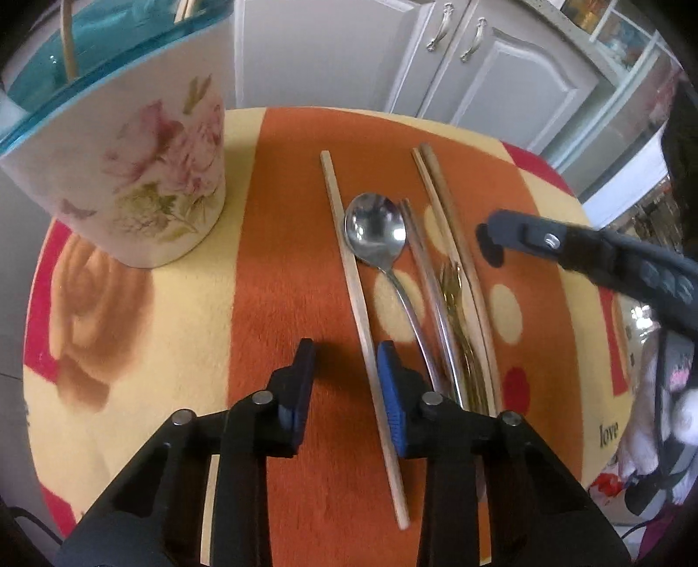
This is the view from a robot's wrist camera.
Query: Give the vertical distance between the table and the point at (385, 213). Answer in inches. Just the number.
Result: 0.8
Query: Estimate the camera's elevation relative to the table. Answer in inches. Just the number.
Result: 5.1
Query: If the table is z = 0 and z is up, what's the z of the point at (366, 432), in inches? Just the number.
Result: 0.0
